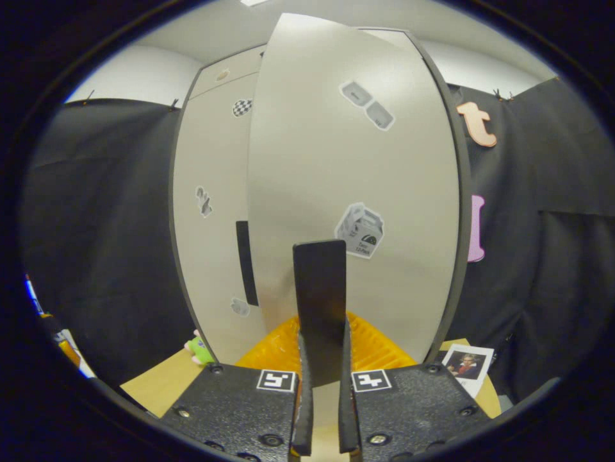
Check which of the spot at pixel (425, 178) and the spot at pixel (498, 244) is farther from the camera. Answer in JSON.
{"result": "spot at pixel (498, 244)"}
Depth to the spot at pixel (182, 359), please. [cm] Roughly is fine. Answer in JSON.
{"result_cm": 31}
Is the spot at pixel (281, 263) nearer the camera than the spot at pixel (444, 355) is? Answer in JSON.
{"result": true}
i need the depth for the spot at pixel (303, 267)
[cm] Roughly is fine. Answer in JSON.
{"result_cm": 11}
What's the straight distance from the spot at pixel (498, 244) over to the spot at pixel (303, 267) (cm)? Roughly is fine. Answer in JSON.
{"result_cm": 42}
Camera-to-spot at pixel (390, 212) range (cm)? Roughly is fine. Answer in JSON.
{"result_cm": 12}
